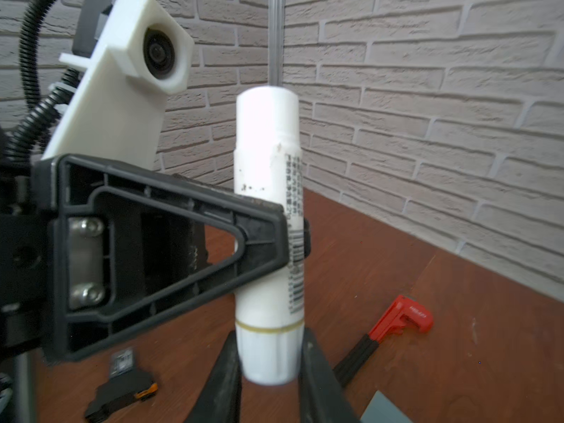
Q1. Compare the depth of the surface at (453, 325) and the surface at (399, 68). Which is farther?
A1. The surface at (399, 68)

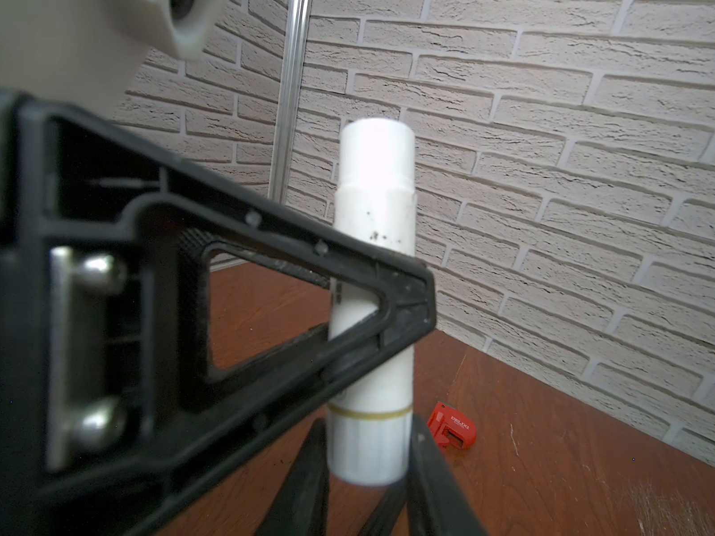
Q2. Compare the depth of the surface at (315, 378) and the surface at (581, 145). Which is farther?
A2. The surface at (581, 145)

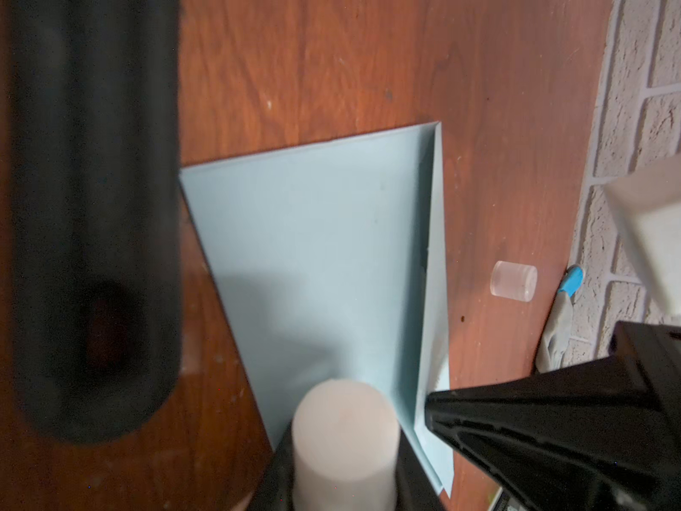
Q3. Compare the depth of the surface at (500, 404) and the surface at (643, 439). Which is farther?
A3. The surface at (500, 404)

